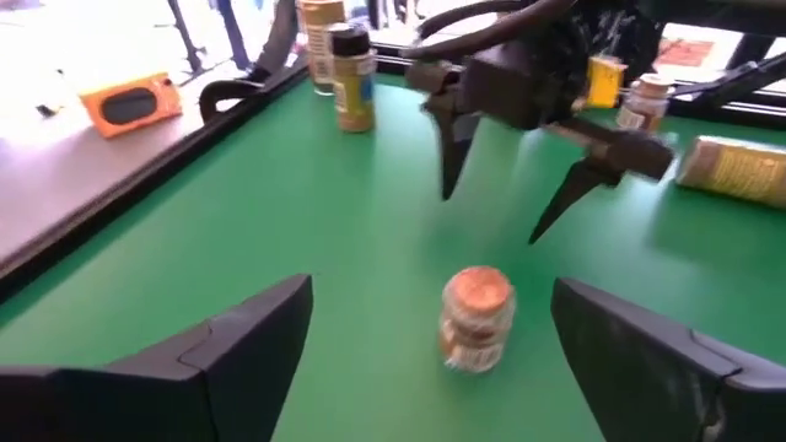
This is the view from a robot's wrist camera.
What is the position of the spice jar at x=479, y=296 relative to the gripper's fingertip point, as x, y, z in centimeters with camera axes x right, y down, z forward?
Answer: 3.2, 1.7, 9.2
what's the x/y/z offset of the lid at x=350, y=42 from the fingertips in centimeters? camera axes: x right, y down, z forward
Answer: -5.5, -19.8, 27.8
